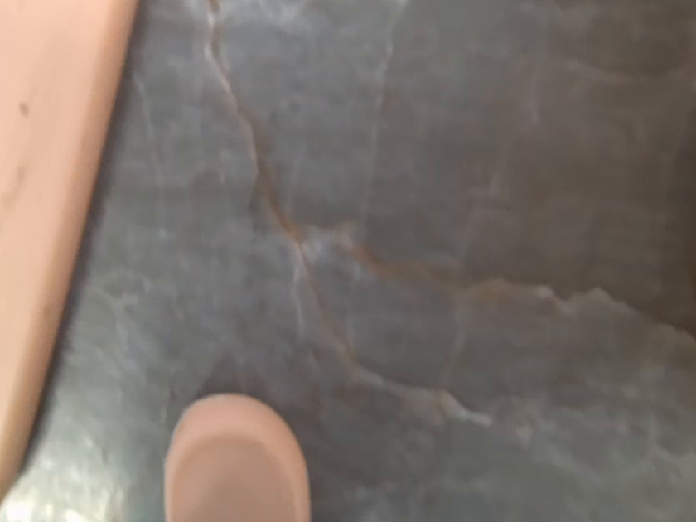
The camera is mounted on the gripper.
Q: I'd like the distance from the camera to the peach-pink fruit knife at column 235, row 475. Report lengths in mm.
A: Looks like 79 mm.
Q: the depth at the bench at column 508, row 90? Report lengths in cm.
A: About 8.9 cm.
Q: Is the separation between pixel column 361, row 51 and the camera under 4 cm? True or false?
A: false
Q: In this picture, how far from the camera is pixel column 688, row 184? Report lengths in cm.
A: I'd estimate 9.5 cm.
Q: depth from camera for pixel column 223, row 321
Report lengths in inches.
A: That's 3.4 in.
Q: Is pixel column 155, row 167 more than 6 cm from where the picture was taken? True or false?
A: true
